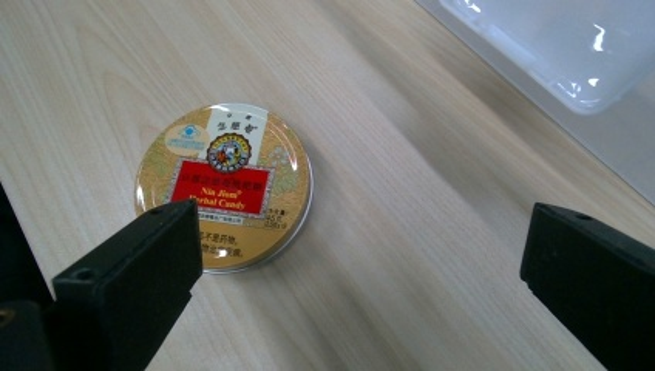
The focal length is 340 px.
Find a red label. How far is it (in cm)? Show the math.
Position in the image: (230, 192)
Opposite edges: (177, 182), (264, 193)
Size in pixels = sqrt((264 - 177)^2 + (193 - 182)^2) = 88 px
Actual size: about 3.5 cm
Distance from the camera = focal length * actual size / size in pixels = 340 * 3.5 / 88 = 13.5 cm
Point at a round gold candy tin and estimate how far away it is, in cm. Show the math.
Position in the image: (226, 159)
Opposite edges: (166, 128), (293, 237)
Size in pixels = sqrt((293 - 166)^2 + (237 - 128)^2) = 167 px
Actual size: about 7.0 cm
Distance from the camera = focal length * actual size / size in pixels = 340 * 7.0 / 167 = 14.3 cm
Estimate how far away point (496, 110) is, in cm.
16.4
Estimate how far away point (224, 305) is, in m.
0.14
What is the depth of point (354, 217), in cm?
14.9
